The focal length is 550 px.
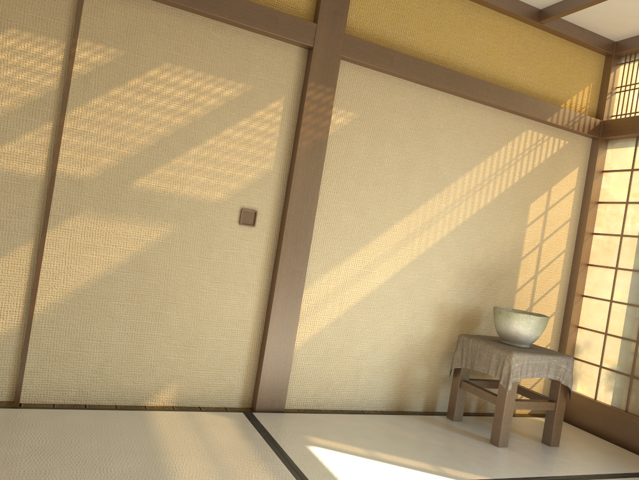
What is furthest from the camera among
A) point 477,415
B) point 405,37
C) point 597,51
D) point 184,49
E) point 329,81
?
point 597,51

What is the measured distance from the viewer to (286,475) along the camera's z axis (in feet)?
8.23

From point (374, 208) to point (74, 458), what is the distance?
2.23 m

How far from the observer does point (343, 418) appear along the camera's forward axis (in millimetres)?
3461

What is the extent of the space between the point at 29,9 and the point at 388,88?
6.91 feet

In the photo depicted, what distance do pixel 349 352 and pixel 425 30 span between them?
2220 millimetres

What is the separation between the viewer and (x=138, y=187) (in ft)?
10.0

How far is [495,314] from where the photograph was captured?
368cm

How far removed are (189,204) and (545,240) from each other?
2756 mm

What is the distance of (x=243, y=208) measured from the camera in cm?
329

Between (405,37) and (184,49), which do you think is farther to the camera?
(405,37)

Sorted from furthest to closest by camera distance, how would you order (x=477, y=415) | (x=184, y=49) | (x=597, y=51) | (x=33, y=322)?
(x=597, y=51)
(x=477, y=415)
(x=184, y=49)
(x=33, y=322)

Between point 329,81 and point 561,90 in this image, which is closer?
point 329,81

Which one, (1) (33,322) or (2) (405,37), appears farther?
(2) (405,37)

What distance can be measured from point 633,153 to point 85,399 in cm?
413

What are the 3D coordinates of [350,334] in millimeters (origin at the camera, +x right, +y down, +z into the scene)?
(204, 624, 3652)

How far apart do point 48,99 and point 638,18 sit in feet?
12.9

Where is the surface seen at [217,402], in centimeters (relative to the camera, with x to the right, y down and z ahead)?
(-61, 98, 332)

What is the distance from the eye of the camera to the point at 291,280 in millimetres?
3376

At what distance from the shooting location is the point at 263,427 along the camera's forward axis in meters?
3.07

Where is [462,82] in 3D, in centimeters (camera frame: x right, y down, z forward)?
(98, -108, 380)

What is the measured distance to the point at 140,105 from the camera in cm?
303

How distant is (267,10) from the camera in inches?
126
